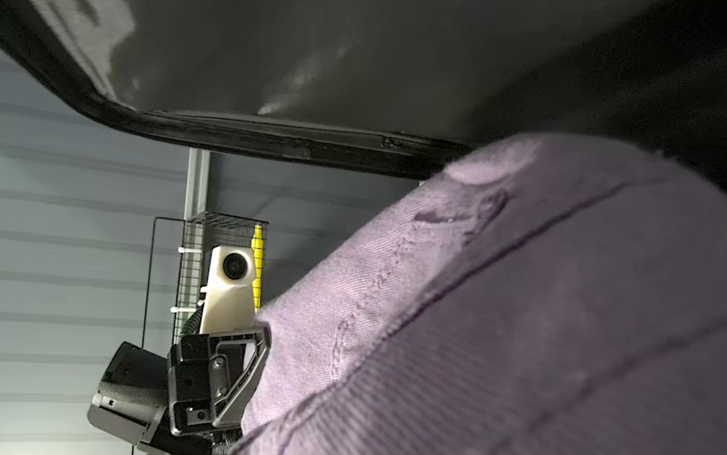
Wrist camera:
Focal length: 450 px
- which farther the surface at (13, 344) or the surface at (118, 371): the surface at (13, 344)
- true distance the surface at (600, 35) to the surface at (118, 371): 41 cm
- the surface at (13, 6) camera range: 21 cm
